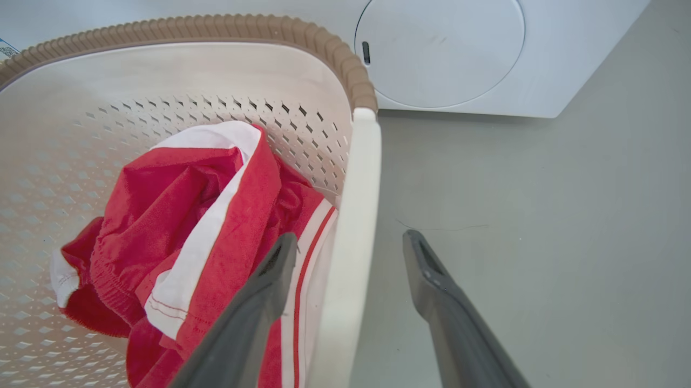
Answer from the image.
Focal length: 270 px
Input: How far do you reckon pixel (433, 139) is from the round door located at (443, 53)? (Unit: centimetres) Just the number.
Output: 9.7
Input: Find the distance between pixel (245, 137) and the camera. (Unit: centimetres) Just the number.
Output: 17.9
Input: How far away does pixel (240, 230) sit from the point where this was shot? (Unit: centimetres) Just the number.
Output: 16.7
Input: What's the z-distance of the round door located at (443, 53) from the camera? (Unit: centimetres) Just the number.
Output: 17.6
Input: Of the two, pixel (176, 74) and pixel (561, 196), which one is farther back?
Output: pixel (561, 196)
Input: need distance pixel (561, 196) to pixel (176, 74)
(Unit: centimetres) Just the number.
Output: 30.5
